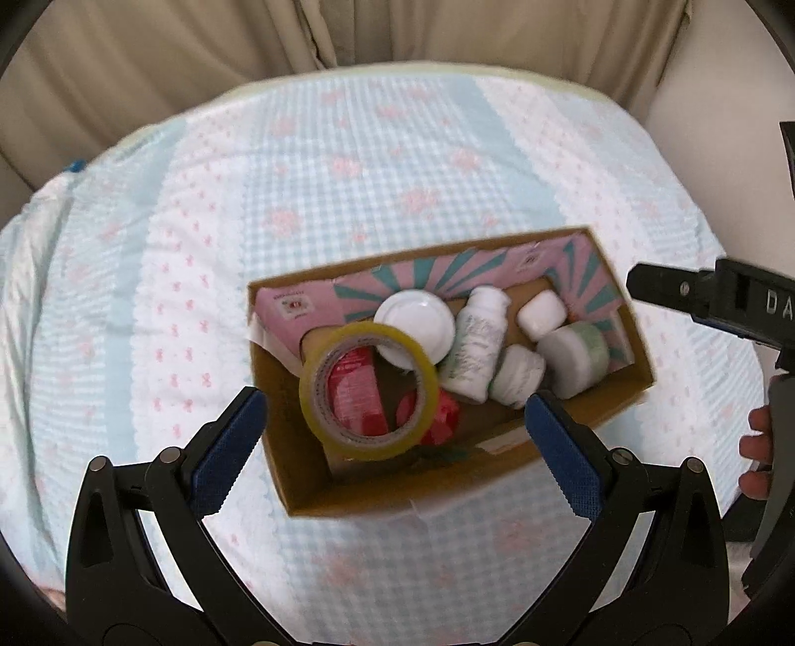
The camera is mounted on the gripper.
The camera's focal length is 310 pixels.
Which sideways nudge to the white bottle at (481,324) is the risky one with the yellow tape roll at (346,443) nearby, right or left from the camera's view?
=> left
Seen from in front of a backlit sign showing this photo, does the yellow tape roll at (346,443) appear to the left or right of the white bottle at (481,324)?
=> left
